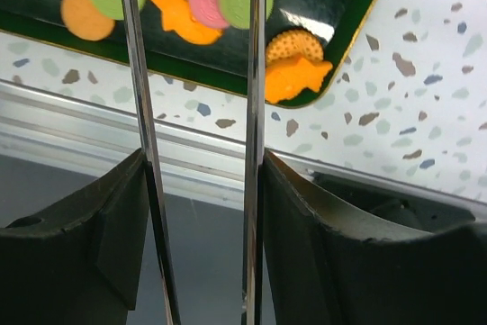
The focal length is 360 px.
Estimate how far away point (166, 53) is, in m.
0.31
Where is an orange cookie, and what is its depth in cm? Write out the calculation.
Location: (83, 18)
Opposite edges: (68, 30), (95, 8)
Size in pixels = √((95 - 68)² + (30 - 8)²) = 35 px
Actual size ≈ 2.9 cm
Depth = focal length · actual size / size in pixels = 360 · 2.9 / 35 = 29.8 cm
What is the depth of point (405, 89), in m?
0.33
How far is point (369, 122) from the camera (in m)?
0.35
